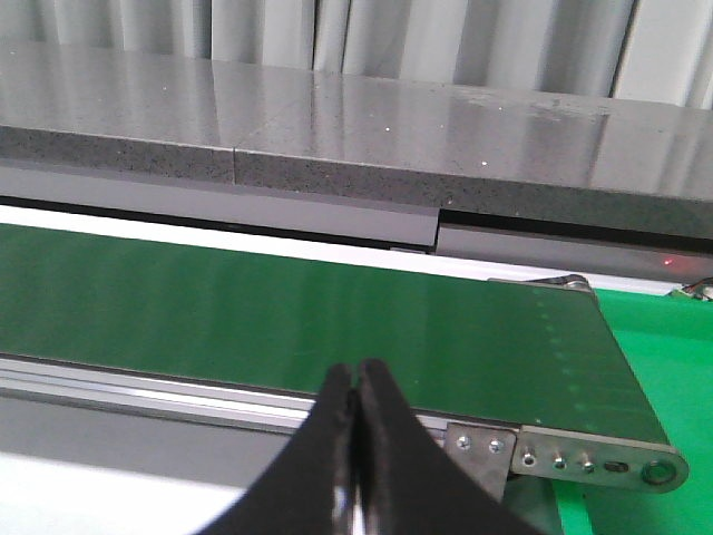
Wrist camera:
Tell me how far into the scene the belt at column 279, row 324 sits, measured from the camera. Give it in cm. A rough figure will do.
34 cm.
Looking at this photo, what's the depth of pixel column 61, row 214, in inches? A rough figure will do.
24 in.
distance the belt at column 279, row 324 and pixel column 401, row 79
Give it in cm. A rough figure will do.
87 cm.
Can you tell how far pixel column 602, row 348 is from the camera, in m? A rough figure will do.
0.34 m.
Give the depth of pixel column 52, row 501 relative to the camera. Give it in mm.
301 mm.
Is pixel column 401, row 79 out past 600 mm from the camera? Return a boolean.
True
